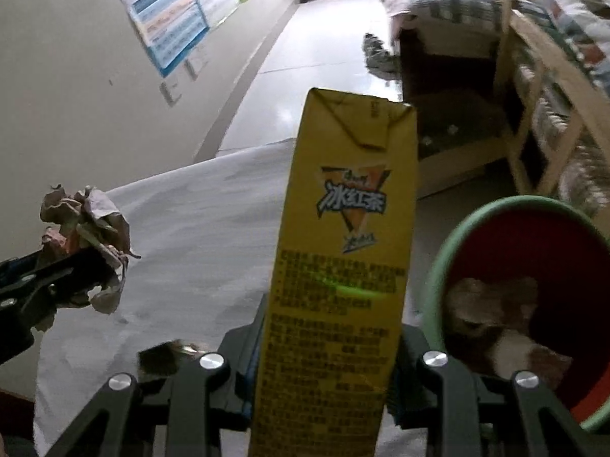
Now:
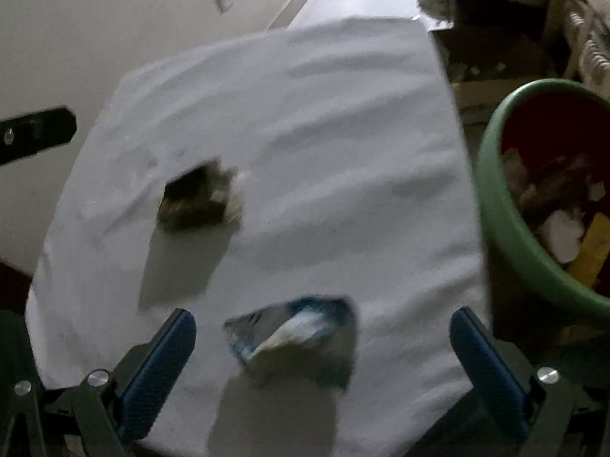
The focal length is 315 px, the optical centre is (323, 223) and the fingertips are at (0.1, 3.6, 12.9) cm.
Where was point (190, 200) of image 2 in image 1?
[163, 373]
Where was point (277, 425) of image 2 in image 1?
out of view
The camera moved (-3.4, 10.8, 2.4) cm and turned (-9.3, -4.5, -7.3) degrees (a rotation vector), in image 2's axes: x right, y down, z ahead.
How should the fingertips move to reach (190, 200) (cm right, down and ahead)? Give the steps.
Same point in image 1: (163, 373)
Lens distortion: too large to triangulate
Depth: about 26.9 cm
Right of the camera: about -12.1 cm
Down from the camera: about -2.1 cm
Offset = (right, down, depth) - fingertips = (-12.1, -2.1, 26.9) - (0.1, 3.6, 12.9) = (-12.2, -5.7, 14.0) cm
Is that point where the fingertips would close? no
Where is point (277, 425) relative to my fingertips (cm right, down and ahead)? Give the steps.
Same point in image 1: out of view, so can't triangulate
Depth: about 19.0 cm
Right of the camera: about -3.3 cm
Down from the camera: about 14.6 cm
Offset = (right, down, depth) - fingertips = (-3.3, 14.6, 19.0) - (0.1, 3.6, 12.9) = (-3.4, 11.0, 6.1) cm
Is that point where the fingertips would close? no
